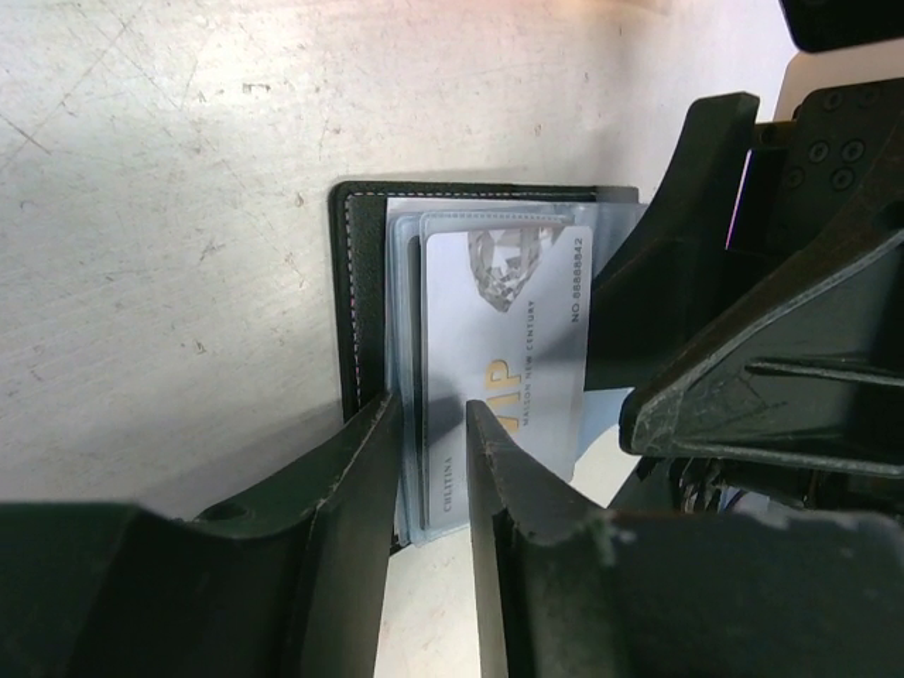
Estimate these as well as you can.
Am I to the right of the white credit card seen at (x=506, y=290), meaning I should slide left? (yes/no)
No.

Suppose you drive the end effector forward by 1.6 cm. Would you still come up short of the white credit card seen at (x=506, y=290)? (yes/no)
Yes.

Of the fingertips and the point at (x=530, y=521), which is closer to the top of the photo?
The fingertips.

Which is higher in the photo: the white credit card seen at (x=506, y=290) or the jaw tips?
The white credit card seen at (x=506, y=290).

